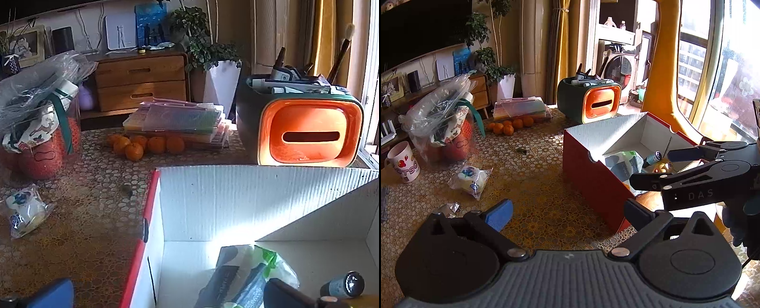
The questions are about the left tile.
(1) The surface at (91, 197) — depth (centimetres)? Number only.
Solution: 48.2
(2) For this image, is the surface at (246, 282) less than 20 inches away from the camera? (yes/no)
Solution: yes
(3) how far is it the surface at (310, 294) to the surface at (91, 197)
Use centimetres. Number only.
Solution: 35.4
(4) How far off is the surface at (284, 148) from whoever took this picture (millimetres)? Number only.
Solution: 468
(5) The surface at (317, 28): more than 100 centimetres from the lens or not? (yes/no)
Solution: yes
